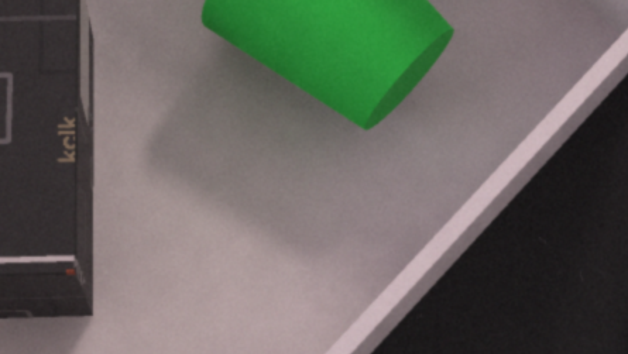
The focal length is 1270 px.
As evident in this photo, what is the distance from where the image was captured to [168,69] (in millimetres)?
543

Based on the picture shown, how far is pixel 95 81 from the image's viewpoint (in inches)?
21.21

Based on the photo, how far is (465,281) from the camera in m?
0.529

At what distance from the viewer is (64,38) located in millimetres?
463

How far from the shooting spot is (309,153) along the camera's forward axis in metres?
0.537

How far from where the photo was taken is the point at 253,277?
0.519 m

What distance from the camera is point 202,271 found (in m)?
0.518

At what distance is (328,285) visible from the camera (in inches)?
20.51
